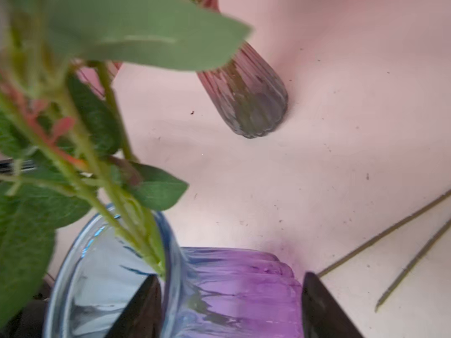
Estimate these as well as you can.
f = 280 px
For alignment with the vase at 245,326, what lateral step should the arm take? Answer in m. Format: JSON Count right as positive. Answer: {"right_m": 0.019}
The vase at 245,326 relative to the end effector axis, up/down, as seen from the wrist camera? Answer in m. Format: JSON Count down as positive. Answer: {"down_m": 0.148}
How far must I push the gripper forward so the fingertips line up with the vase at 245,326? Answer in m. Format: JSON Answer: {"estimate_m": 0.073}
